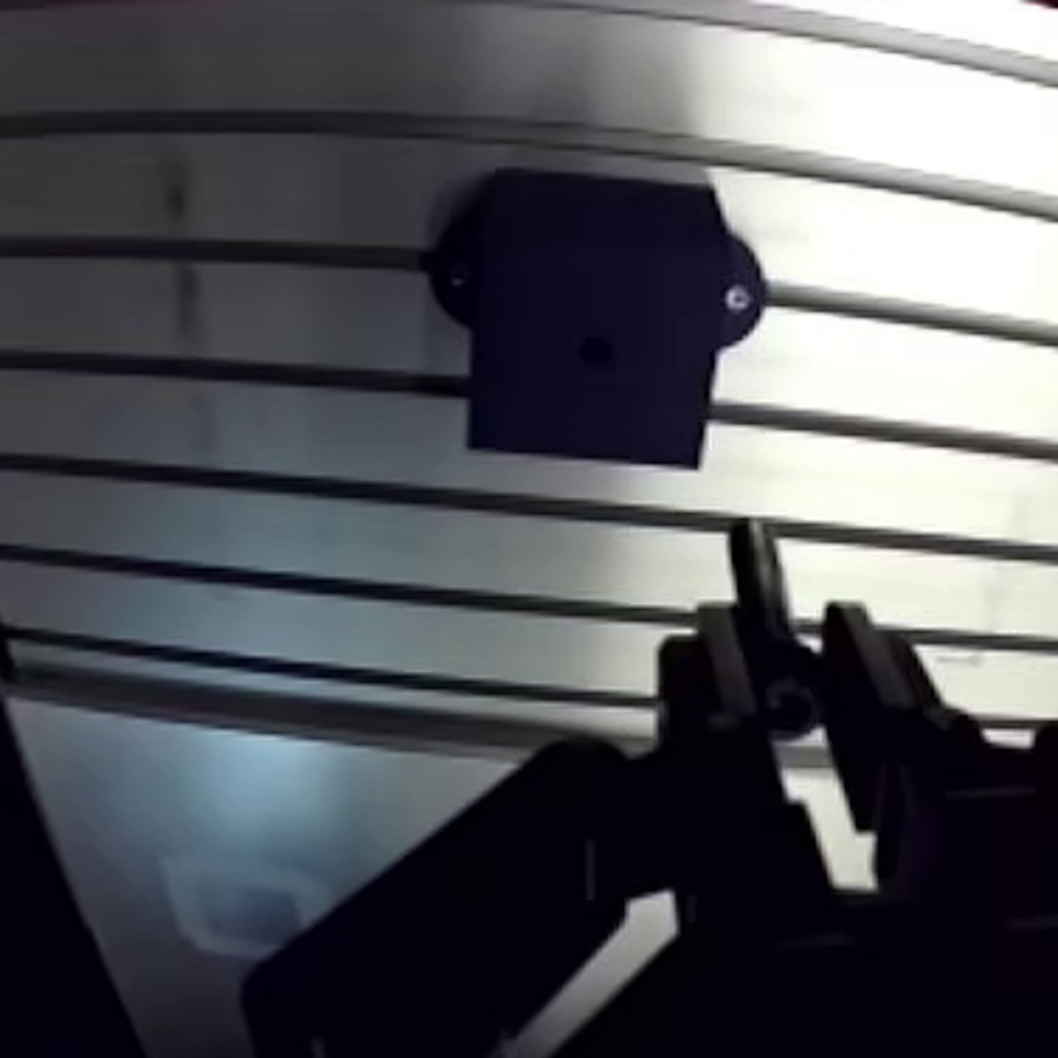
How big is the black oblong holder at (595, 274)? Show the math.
Physical size: about 10.8 cm
Opposite edges: (444, 304), (749, 331)
Apparent size = sqrt((749 - 444)^2 + (331 - 304)^2) = 306 px
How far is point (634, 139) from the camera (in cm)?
35.6
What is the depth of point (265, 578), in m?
0.46
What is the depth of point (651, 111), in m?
0.34
